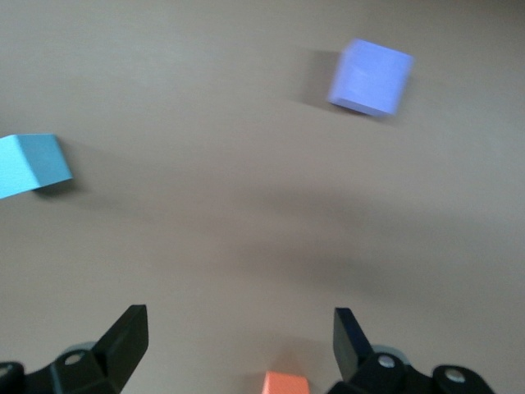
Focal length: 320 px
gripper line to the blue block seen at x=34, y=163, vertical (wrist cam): 7.6 cm up
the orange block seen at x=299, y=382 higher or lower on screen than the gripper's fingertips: lower
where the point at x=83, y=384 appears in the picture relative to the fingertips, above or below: below
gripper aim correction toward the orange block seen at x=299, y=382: 6.5 cm to the right / 24.5 cm down
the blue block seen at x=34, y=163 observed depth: 34.9 cm
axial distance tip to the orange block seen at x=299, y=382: 27.4 cm
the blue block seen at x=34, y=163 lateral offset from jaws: 24.3 cm to the left
